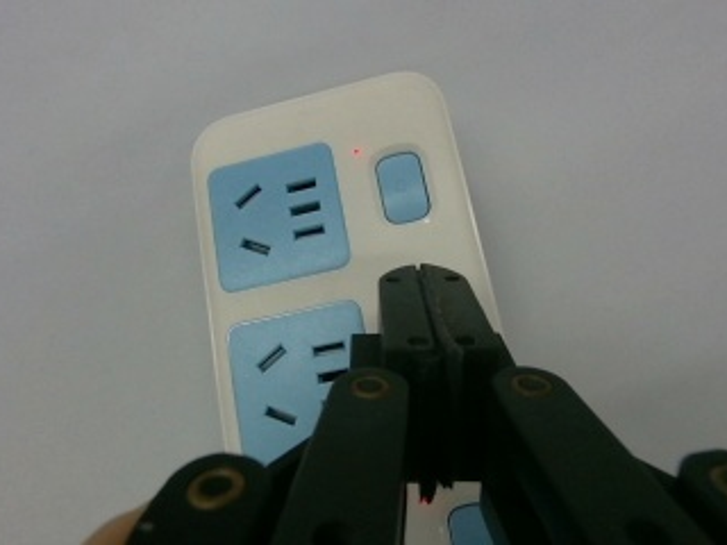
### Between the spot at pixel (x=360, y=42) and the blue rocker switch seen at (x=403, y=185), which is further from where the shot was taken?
The spot at pixel (x=360, y=42).

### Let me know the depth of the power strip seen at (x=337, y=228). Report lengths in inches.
Roughly 4.9 in.

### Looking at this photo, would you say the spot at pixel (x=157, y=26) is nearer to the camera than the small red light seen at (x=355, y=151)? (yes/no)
No.

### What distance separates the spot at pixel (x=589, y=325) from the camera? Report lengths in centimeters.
Roughly 13.7 cm.

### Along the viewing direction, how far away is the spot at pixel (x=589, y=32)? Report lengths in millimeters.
Roughly 153 mm.

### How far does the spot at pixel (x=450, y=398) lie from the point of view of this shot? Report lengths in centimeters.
Roughly 7.6 cm.

